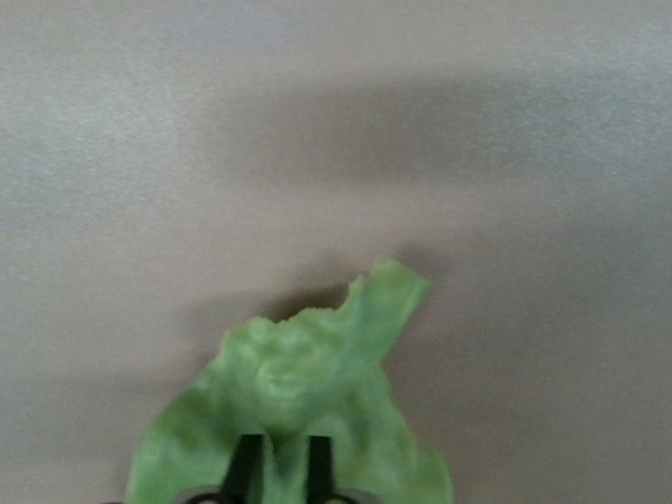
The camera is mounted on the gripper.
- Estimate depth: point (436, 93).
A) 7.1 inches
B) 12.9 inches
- A)
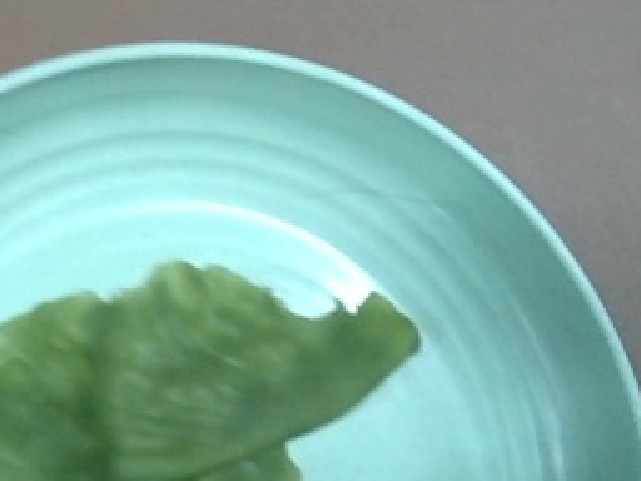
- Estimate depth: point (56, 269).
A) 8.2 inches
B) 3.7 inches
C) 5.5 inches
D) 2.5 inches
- A)
